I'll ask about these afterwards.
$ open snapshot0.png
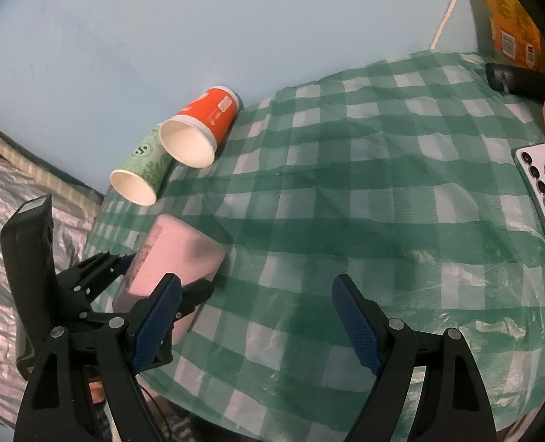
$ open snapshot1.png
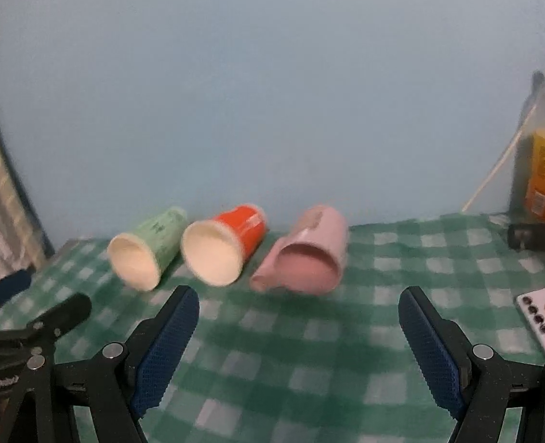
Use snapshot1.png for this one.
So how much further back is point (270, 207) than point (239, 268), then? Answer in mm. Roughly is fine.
91 mm.
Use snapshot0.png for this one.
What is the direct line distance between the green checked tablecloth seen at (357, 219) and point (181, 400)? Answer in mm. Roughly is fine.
225 mm.
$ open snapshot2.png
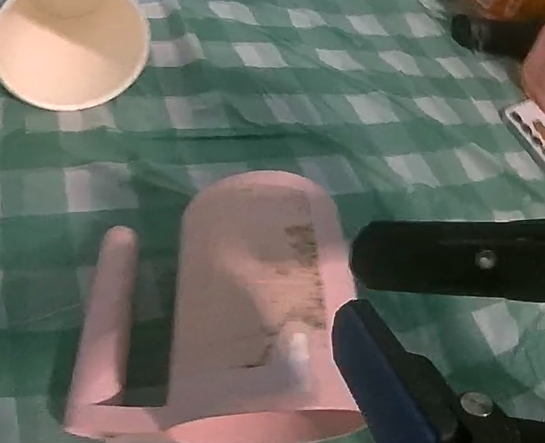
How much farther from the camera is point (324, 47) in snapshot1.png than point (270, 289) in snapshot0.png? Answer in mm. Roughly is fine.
155 mm.
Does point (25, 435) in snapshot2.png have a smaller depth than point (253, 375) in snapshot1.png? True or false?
True.
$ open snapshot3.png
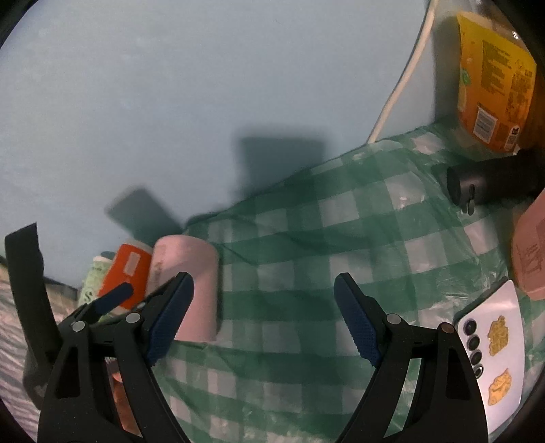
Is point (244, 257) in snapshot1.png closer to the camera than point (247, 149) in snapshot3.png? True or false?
False.
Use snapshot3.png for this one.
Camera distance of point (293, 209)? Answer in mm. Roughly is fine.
207 mm.
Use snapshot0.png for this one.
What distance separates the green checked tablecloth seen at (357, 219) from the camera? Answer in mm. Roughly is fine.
160 mm.
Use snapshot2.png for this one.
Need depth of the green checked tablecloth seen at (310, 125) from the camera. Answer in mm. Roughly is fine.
314 mm.
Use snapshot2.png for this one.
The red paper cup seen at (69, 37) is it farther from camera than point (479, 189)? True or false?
False.
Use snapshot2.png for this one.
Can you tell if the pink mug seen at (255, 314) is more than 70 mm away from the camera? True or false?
True.
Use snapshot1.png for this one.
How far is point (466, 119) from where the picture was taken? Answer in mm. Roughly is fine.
326 mm.
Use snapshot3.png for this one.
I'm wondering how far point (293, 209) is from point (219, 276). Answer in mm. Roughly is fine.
106 mm.
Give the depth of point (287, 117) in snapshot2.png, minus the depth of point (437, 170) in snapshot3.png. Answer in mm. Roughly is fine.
168 mm.
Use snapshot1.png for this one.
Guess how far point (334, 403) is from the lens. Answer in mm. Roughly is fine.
205 mm.
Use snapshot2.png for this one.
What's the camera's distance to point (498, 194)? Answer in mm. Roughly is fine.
334 mm.
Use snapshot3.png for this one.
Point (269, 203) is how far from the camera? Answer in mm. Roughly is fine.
224 mm.
